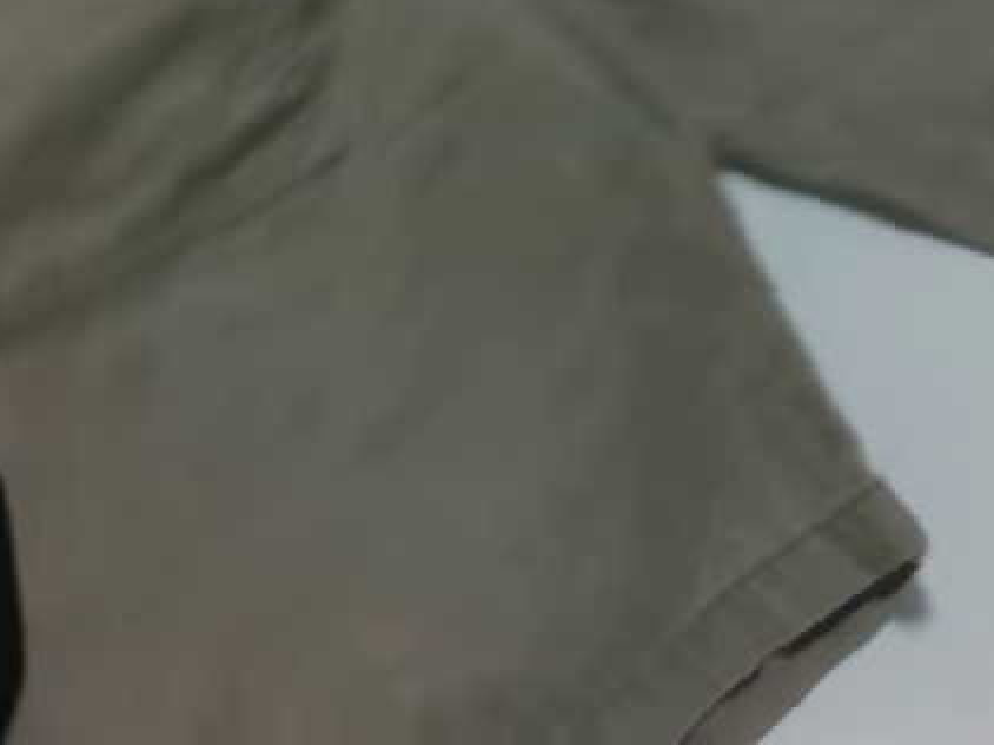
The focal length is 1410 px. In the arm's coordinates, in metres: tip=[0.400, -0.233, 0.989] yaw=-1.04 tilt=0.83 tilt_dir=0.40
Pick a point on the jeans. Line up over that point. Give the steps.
Jeans: at (354, 203)
Where the gripper would land: (385, 739)
Error right in the image ≈ -0.014 m
Error up in the image ≈ 0.139 m
Image right, in the arm's axes = (cos(yaw), sin(yaw)) = (cos(-1.04), sin(-1.04)) = (0.506, -0.862)
Image up, in the arm's axes = (-sin(yaw), cos(yaw)) = (0.862, 0.506)
Move = error right × image right + error up × image up = -0.014 × (0.506, -0.862) + 0.139 × (0.862, 0.506) = (0.113, 0.082) m
New position = tip + move = (0.400, -0.233) + (0.113, 0.082) = (0.513, -0.151) m
Length of the move = √(0.113² + 0.082²) = 0.140 m
Lined up to begin with (within 0.02 m)? 0.140 ≥ 0.02, so no
